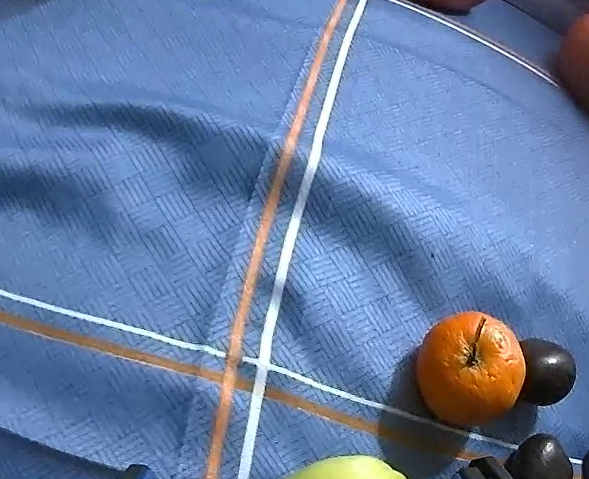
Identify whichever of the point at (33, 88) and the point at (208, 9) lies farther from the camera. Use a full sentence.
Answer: Comparing how far the point at (33, 88) and the point at (208, 9) are from the camera, the farther is the point at (208, 9).
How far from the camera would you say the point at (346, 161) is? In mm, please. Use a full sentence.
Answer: The distance between the lens and the point at (346, 161) is 173 mm.
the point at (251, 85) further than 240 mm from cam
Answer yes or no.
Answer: no
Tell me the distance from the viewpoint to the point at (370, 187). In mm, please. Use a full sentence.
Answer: The camera is separated from the point at (370, 187) by 169 mm.
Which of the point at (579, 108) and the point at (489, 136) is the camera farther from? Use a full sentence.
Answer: Out of the point at (579, 108) and the point at (489, 136), the one further from the camera is the point at (579, 108).
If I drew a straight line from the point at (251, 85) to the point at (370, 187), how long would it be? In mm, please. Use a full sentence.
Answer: The distance from the point at (251, 85) to the point at (370, 187) is 69 mm.
